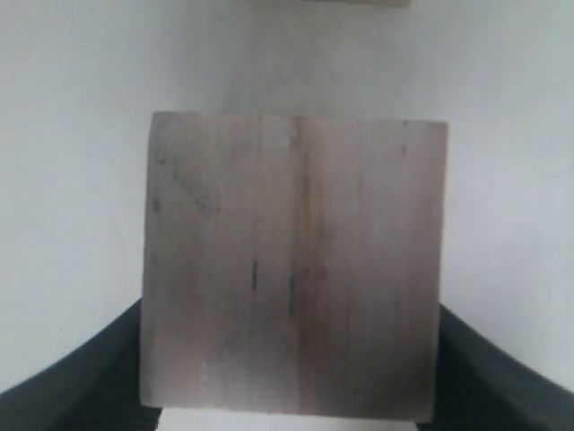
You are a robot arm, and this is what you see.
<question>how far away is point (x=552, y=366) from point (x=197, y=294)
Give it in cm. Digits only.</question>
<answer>12.9</answer>
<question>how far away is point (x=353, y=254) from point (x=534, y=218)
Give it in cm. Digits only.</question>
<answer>9.9</answer>
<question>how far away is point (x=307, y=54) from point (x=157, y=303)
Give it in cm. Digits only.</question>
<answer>10.3</answer>
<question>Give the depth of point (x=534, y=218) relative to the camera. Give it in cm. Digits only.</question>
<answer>14.8</answer>
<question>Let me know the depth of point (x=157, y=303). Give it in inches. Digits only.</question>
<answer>3.1</answer>
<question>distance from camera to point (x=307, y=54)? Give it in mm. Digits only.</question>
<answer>150</answer>
